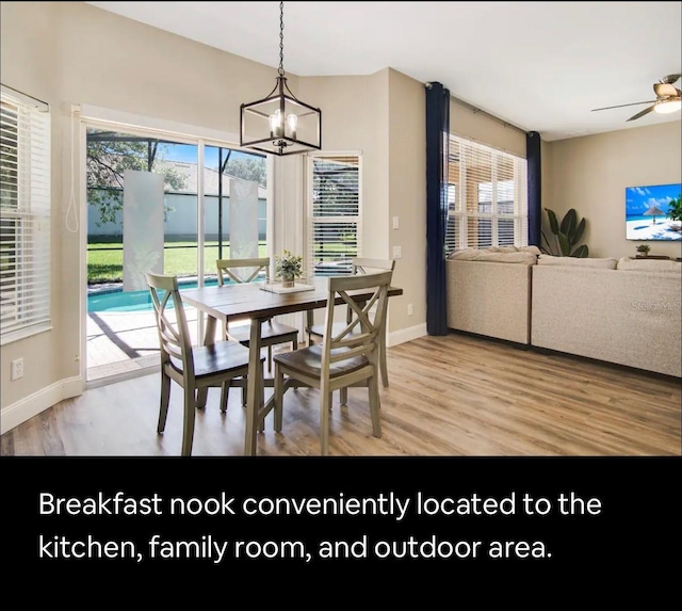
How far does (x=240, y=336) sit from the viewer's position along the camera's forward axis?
2334 mm

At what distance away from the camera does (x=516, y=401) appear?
2.06 metres

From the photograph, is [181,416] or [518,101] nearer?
[181,416]

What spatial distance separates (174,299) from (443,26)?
1.33 metres

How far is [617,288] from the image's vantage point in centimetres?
246

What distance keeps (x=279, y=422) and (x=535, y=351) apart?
7.45ft

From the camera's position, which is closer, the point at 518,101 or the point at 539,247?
the point at 518,101

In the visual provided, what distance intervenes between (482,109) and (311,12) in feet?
11.0

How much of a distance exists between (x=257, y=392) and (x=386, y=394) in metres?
0.92

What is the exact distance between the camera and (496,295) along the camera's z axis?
11.4 feet

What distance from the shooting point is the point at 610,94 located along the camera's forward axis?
61.7 inches

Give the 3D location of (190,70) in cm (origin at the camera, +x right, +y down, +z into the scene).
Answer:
(-102, -159, 265)

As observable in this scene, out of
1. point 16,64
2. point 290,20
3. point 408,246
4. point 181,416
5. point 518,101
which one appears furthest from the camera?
point 408,246

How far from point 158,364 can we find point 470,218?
361 cm

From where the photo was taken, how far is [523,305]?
325 cm

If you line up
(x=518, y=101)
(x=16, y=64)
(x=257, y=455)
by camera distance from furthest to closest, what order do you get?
(x=518, y=101) → (x=257, y=455) → (x=16, y=64)

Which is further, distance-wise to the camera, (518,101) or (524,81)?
(518,101)

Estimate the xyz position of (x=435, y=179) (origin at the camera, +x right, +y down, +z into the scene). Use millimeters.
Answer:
(880, -1174, 3650)

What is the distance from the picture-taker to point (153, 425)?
1854mm

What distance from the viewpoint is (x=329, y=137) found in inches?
138

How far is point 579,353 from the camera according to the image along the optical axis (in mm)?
2783

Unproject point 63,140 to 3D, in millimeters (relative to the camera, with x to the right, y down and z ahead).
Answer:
(-1539, -916, 2168)

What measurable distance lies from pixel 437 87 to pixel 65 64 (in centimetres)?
285
